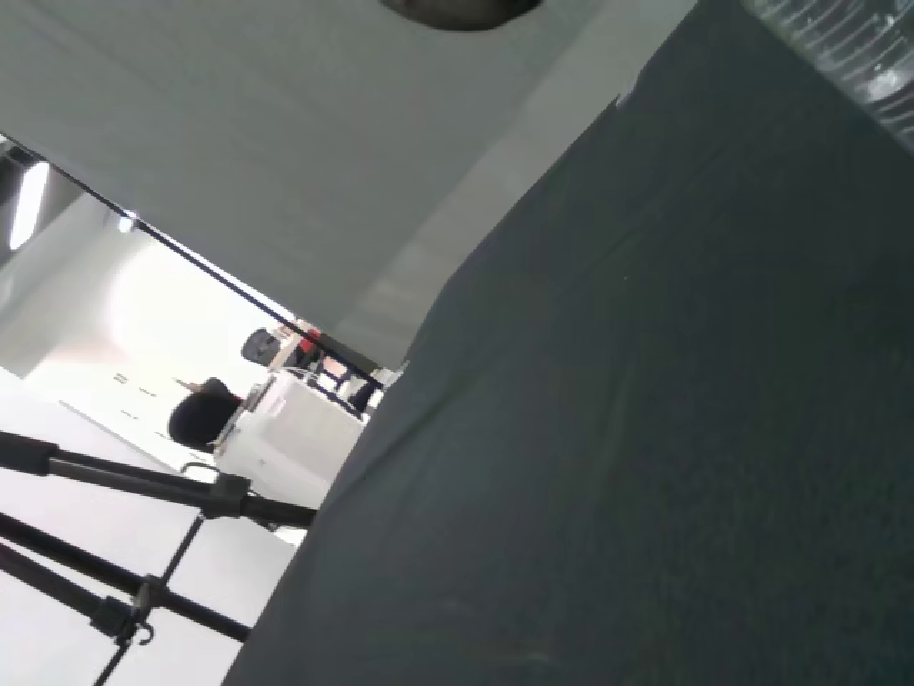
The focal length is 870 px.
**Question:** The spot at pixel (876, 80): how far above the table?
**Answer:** 0.066 m

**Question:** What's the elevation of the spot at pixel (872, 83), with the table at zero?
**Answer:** 0.066 m

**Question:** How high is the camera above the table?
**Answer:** 0.122 m

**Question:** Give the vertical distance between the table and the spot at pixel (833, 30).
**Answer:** 0.078 m

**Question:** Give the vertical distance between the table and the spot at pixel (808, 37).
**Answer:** 0.079 m

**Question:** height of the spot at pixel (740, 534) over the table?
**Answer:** 0.000 m

